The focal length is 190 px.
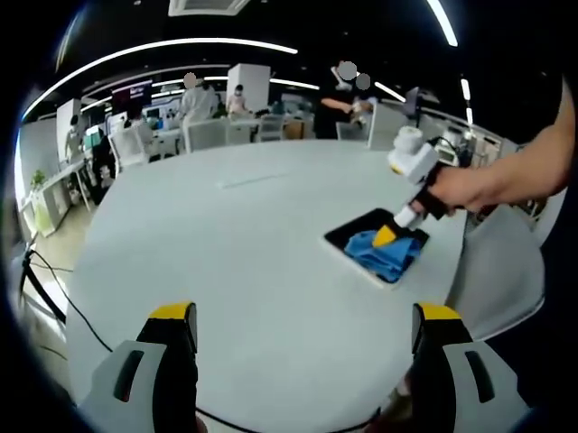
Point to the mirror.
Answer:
(361, 233)

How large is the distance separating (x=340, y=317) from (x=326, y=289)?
50 millimetres

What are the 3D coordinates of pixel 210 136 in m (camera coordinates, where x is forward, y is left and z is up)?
(1.582, 0.843, 0.801)

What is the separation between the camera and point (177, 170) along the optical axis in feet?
2.192

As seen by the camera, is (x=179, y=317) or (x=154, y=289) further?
(x=154, y=289)

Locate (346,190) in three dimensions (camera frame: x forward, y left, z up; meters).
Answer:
(0.573, -0.147, 0.090)

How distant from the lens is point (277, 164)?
2.464 feet

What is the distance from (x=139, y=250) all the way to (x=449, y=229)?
76.5 centimetres

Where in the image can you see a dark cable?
(80,315)

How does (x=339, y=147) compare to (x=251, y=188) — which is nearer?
(x=251, y=188)

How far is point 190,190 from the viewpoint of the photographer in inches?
19.94

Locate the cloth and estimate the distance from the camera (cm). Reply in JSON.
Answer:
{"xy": [384, 254], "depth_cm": 29.4}

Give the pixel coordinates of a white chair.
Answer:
[498,271]

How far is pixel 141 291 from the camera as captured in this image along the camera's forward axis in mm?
206

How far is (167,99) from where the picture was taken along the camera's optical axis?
3.650 metres

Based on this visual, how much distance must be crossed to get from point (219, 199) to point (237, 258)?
229mm

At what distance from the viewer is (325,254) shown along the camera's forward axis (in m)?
0.324

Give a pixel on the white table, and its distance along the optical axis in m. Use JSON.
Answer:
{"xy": [226, 262], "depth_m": 0.288}

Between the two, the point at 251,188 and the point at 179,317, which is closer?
the point at 179,317

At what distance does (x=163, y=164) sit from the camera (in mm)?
758

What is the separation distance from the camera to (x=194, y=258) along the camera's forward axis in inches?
11.27

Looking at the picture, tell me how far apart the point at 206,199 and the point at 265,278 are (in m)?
0.305
